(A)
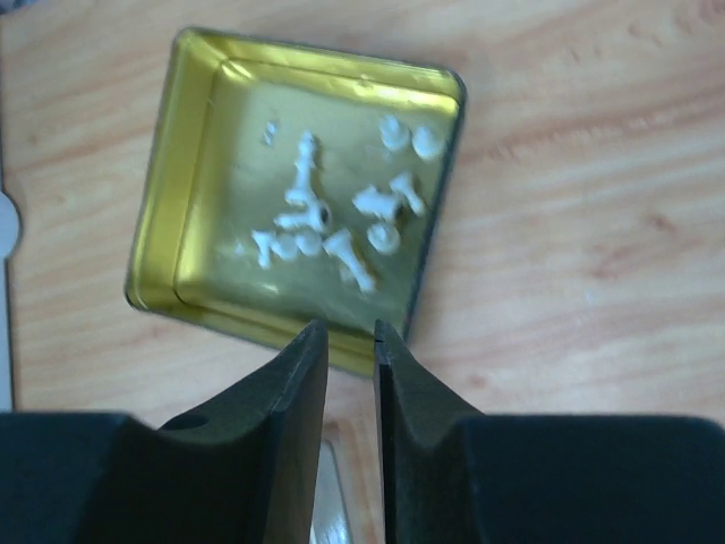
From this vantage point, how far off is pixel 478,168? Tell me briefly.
About 298 mm.
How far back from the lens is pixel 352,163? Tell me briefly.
311 mm, roughly.
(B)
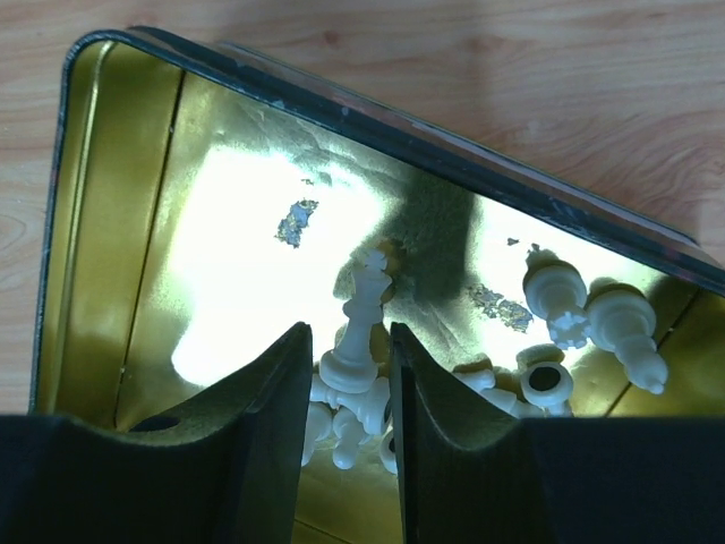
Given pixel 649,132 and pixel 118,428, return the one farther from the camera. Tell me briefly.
Pixel 118,428, I'd say.
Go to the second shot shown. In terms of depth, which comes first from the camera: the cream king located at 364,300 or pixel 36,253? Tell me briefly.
The cream king located at 364,300 is the nearer one.
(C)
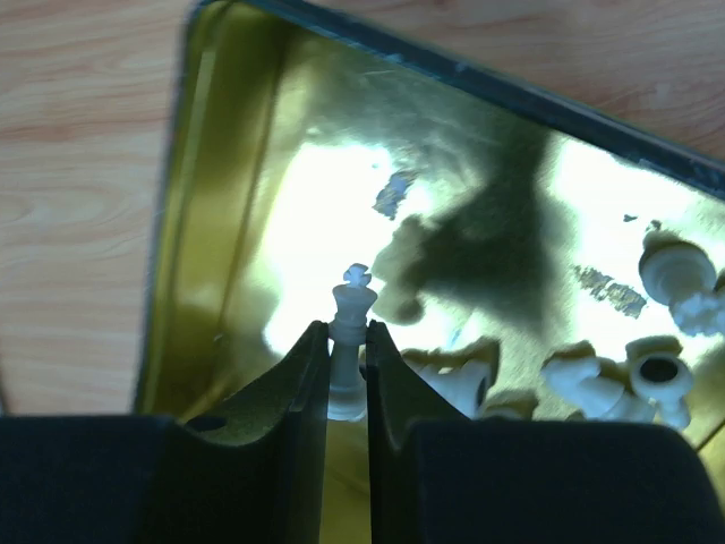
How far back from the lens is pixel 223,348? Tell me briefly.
I'd say 207 mm.
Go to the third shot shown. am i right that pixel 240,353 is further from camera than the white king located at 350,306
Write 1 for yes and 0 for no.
1
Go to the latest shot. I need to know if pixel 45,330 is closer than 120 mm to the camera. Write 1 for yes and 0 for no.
0
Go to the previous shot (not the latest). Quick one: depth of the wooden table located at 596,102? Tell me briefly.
Roughly 134 mm from the viewpoint.
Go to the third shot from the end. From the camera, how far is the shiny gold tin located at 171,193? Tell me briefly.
Maybe 312 mm.
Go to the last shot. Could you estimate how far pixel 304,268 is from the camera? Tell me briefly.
It's about 178 mm away.
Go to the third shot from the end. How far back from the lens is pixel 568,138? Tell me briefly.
That's 286 mm.
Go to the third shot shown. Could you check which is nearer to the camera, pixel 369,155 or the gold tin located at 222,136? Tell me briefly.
The gold tin located at 222,136 is closest.
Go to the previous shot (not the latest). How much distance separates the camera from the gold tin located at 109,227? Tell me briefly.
Estimated at 141 mm.
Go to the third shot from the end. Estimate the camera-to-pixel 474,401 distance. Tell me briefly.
That's 304 mm.
